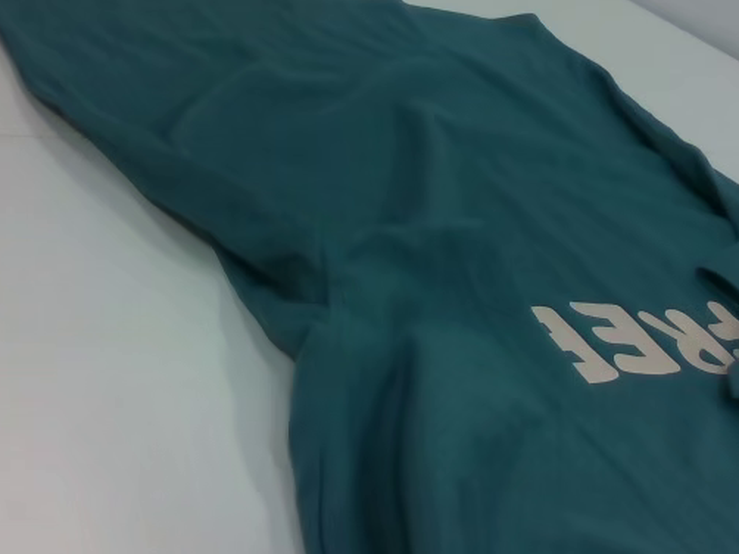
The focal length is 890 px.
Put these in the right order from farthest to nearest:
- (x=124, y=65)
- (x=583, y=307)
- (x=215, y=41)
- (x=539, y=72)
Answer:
(x=539, y=72) → (x=215, y=41) → (x=124, y=65) → (x=583, y=307)

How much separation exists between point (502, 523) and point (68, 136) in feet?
0.929

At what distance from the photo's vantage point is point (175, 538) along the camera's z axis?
0.849ft

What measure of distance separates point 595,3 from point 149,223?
0.839 metres

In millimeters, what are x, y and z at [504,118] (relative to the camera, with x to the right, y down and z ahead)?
(95, -112, 641)

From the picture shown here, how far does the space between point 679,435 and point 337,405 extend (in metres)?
0.148

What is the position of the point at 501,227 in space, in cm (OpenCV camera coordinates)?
(7.1, -2.7, 49.1)

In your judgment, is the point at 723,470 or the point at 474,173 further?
the point at 474,173

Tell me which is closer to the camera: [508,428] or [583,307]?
[508,428]

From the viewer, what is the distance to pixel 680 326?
0.451 metres

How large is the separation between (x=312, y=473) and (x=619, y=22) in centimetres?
87.7

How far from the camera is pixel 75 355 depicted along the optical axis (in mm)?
309

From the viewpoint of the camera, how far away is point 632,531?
308mm

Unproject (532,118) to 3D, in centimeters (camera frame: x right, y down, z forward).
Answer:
(11.8, -11.5, 65.9)

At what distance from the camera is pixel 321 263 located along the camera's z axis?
1.199ft

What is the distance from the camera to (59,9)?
22.24 inches

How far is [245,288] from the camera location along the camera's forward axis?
1.207ft

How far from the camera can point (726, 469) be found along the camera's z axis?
35.9cm

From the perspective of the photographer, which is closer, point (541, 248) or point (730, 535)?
point (730, 535)

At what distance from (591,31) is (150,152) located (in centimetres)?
66.4

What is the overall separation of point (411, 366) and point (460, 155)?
25.1 centimetres

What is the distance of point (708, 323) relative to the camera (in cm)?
46.3

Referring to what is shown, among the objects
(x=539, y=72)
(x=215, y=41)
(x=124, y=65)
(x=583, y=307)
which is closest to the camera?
(x=583, y=307)
